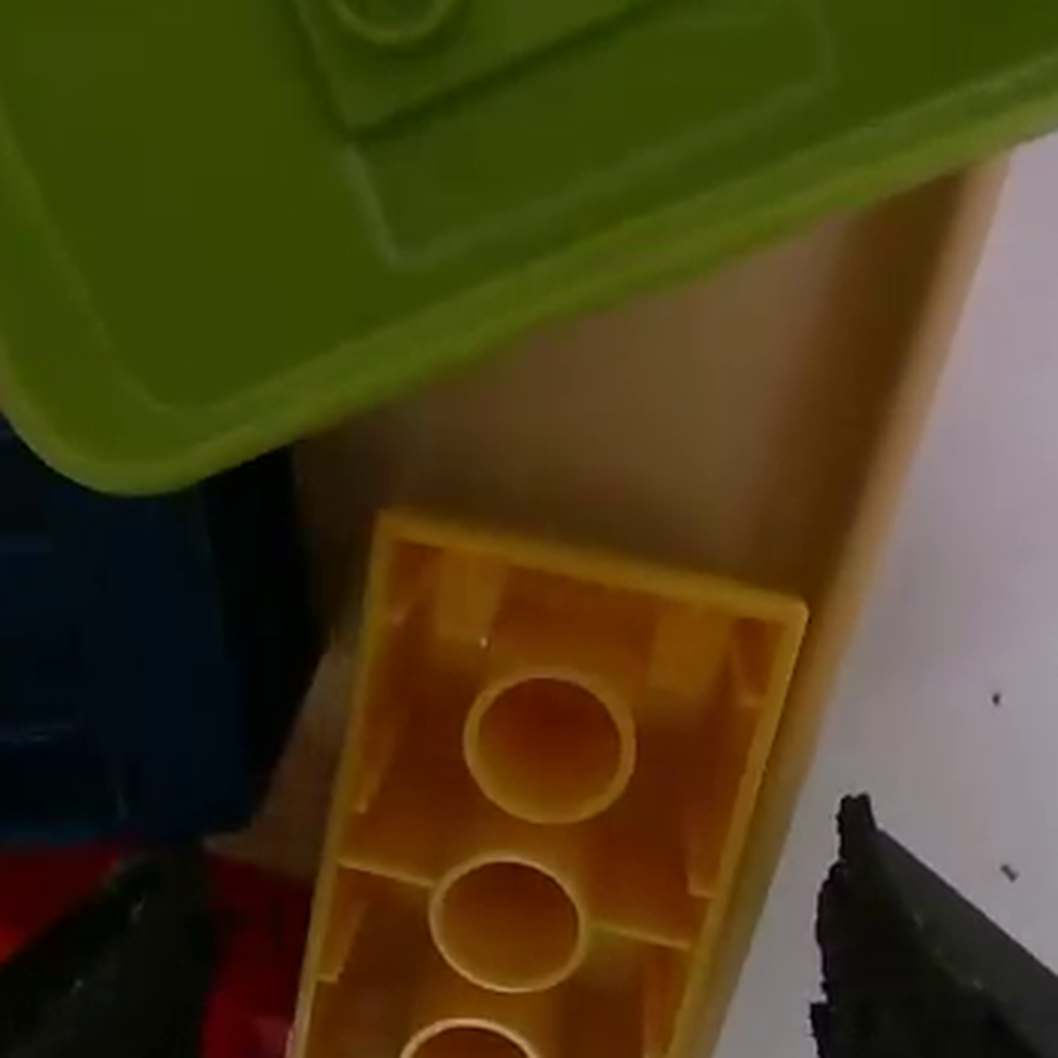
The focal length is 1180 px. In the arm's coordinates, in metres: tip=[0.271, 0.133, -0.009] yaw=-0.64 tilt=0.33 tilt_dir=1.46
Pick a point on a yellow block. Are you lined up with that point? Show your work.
Yellow block: at (553, 878)
Where the gripper would land: (511, 899)
Gap right in the image ≈ 0.003 m
Gap up in the image ≈ 0.004 m
Image right, in the arm's axes = (cos(yaw), sin(yaw)) = (cos(-0.64), sin(-0.64)) = (0.802, -0.597)
Image up, in the arm's axes = (-sin(yaw), cos(yaw)) = (0.597, 0.802)
Move = gap right · image right + gap up · image up = 0.003 · (0.802, -0.597) + 0.004 · (0.597, 0.802) = (0.005, 0.001) m
Target = tip + move = (0.271, 0.133) + (0.005, 0.001) = (0.276, 0.134) m
Length of the move = √(0.005² + 0.001²) = 0.005 m
Lined up (within 0.02 m)? 0.005 < 0.02, so yes
